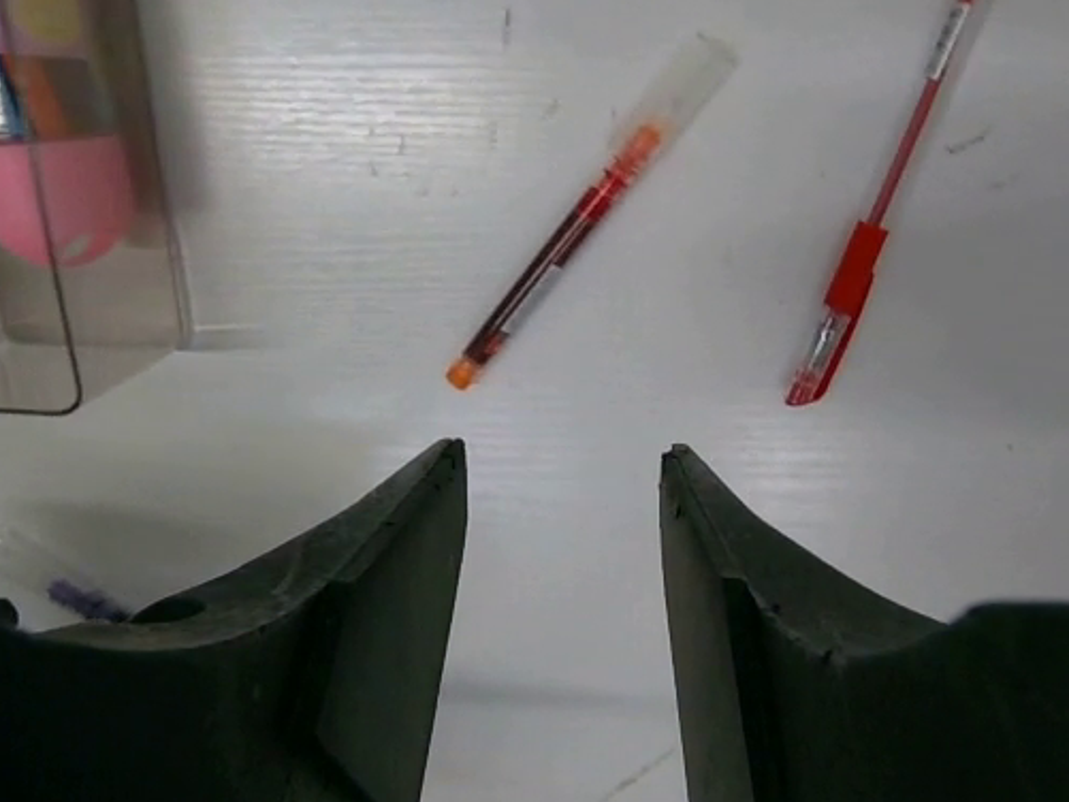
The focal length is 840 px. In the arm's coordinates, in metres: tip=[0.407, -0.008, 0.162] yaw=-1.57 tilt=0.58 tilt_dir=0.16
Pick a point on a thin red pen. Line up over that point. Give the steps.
Thin red pen: at (856, 271)
Spot straight below the gripper: (622, 286)
Offset right in the image ~ 0.076 m
Offset up in the image ~ 0.008 m
Image right, in the arm's axes = (cos(yaw), sin(yaw)) = (cos(-1.57), sin(-1.57)) = (0.001, -1.000)
Image up, in the arm's axes = (-sin(yaw), cos(yaw)) = (1.000, 0.001)
Move = offset right * image right + offset up * image up = 0.076 * (0.001, -1.000) + 0.008 * (1.000, 0.001) = (0.008, -0.076) m
Goal = tip + move = (0.407, -0.008) + (0.008, -0.076) = (0.415, -0.084) m
Distance to move = sqrt(0.008**2 + (-0.076)**2) = 0.076 m
Already lined up (within 0.02 m)? 0.076 >= 0.02, so no
